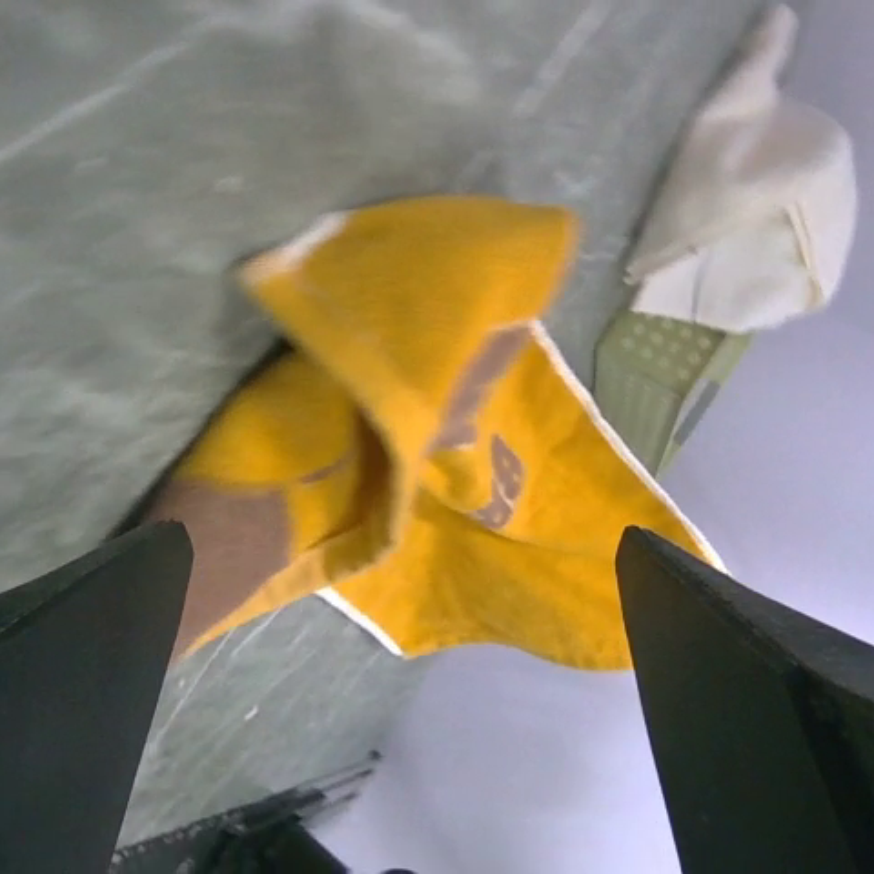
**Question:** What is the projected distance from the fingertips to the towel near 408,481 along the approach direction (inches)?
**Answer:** Roughly 1.9 inches

